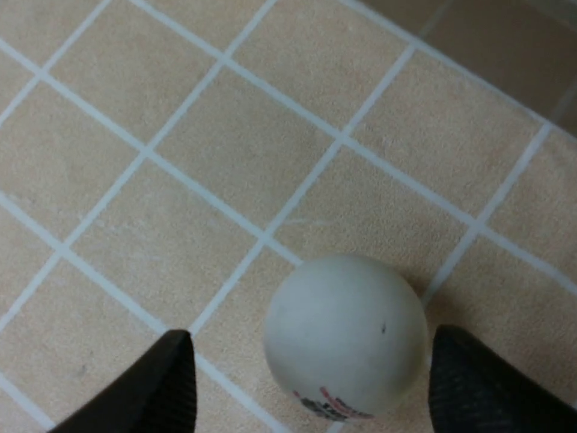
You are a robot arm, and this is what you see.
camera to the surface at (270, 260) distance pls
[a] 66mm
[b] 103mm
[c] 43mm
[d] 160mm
d
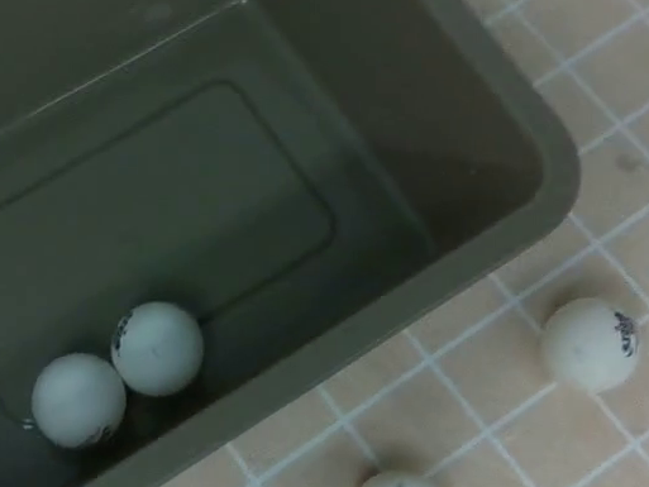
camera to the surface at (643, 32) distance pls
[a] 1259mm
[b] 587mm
b
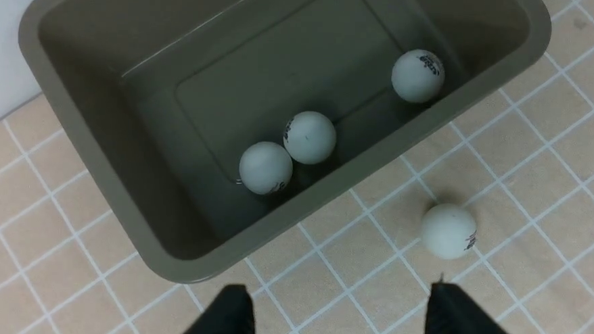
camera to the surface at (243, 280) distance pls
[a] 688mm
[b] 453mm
b
